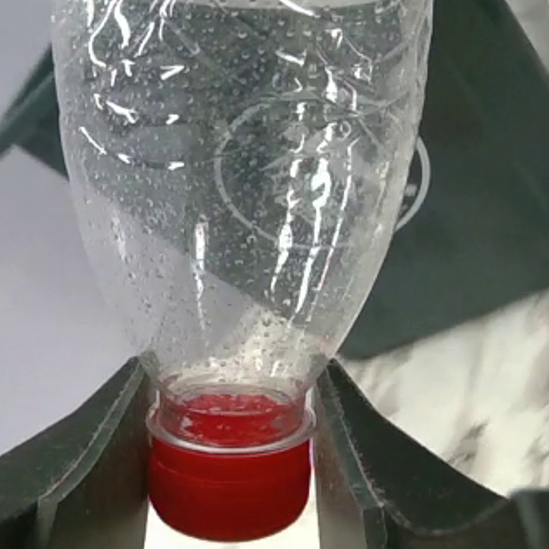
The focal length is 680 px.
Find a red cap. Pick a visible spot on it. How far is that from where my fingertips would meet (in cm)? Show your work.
Where the fingertips would meet: pixel (235, 374), depth ≈ 14.9 cm
Red cap: pixel (212, 492), depth ≈ 11.4 cm
Forward = object depth − fingertip depth = 11.4 − 14.9 = -3.5 cm
Right of the fingertips ≈ -0.2 cm
Down from the fingertips ≈ 1.5 cm
Straight-line distance = √(forward² + right² + down²) = √((-3.5)² + (-0.2)² + 1.5²) = 3.8 cm
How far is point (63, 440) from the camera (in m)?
0.097
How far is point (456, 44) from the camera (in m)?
0.345
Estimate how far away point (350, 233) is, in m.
0.103
